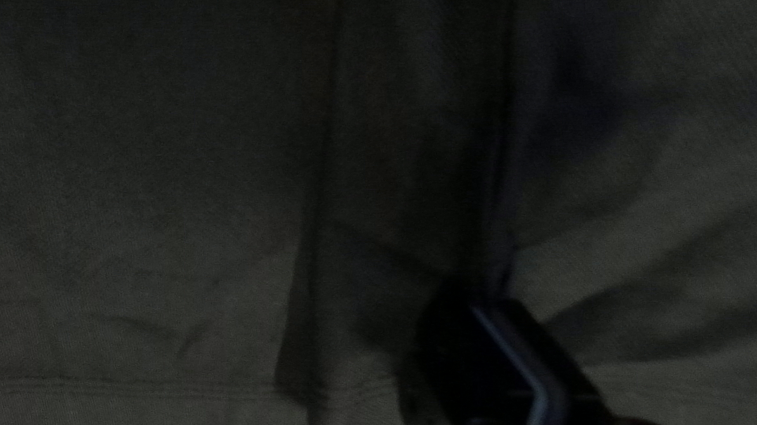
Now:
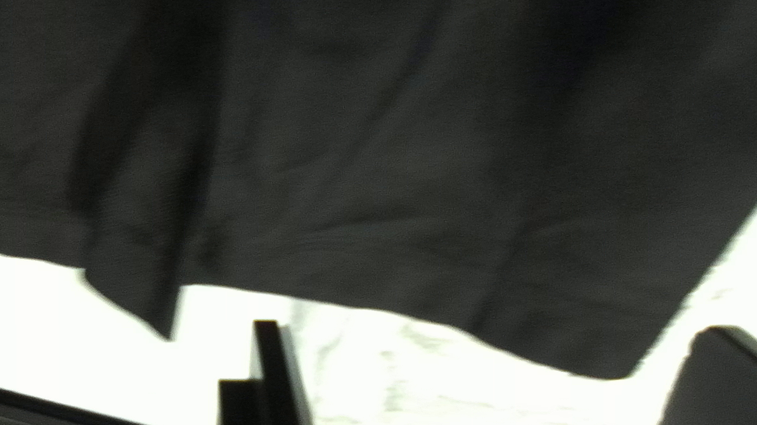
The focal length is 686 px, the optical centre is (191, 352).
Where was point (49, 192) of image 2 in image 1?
[220, 370]
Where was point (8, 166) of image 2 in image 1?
[169, 348]
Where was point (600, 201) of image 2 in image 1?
out of view
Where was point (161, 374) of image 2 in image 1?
out of view
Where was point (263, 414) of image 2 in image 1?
on the gripper
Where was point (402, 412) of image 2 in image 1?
out of view
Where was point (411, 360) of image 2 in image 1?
out of view
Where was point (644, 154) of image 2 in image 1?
out of view
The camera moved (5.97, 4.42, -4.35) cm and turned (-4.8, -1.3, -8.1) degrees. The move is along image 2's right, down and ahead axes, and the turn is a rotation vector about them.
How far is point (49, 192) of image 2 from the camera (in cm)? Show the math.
In image 1: (220, 370)
Lens distortion: small
Corrected for the turn = (220, 370) rotated by (4.8, 1.3, 8.1) degrees = (237, 318)
Parallax in x = 237 - 49 = 188 px
Pixels from centre = 237 - 191 = 46 px
Depth = (focal length × move right - pixels from centre × move ahead) / parallax = (686 × 5.97 - 46 × (-4.35)) / 188 = (4095.42 - (-200.1)) / 188 = 4295.52 / 188 = 22.8 cm
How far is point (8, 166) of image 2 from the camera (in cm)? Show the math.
In image 1: (169, 348)
Lens distortion: small
Corrected for the turn = (169, 348) rotated by (4.8, 1.3, 8.1) degrees = (189, 289)
Parallax in x = 189 - 8 = 181 px
Pixels from centre = 189 - 191 = -2 px
Depth = (focal length × move right - pixels from centre × move ahead) / parallax = (686 × 5.97 - (-2) × (-4.35)) / 181 = (4095.42 - 8.7) / 181 = 4086.72 / 181 = 22.6 cm
